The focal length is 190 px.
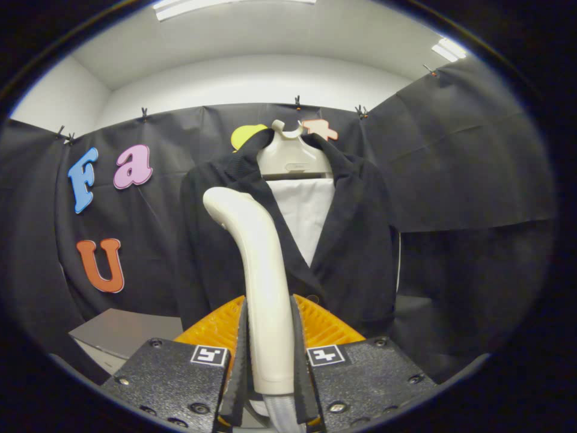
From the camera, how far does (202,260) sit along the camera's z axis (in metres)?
0.250

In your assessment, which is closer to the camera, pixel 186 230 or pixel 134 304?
pixel 186 230

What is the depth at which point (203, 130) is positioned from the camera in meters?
0.699

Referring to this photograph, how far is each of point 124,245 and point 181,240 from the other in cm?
59.4

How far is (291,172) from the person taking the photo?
1.067 feet

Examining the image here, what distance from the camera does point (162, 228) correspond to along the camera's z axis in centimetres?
62.2

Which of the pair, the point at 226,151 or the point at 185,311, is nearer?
the point at 185,311

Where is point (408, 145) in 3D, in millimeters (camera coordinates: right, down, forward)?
(524, -346, 659)

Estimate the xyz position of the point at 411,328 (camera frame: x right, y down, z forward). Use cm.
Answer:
(65.5, 65.0, 66.5)

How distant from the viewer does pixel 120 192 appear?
0.567 m

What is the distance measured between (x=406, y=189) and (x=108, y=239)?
51.12 inches

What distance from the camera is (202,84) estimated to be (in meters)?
0.722

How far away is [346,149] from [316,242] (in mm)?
829

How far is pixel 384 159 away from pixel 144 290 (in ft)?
4.208

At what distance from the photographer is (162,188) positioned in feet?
2.065

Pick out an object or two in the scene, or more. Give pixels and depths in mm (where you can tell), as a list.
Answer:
- garment steamer (258, 270): 122 mm
- black jacket (357, 240): 310 mm
- cream hanger (294, 157)

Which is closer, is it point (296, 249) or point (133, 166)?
point (296, 249)

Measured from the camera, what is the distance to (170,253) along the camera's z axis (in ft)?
2.049
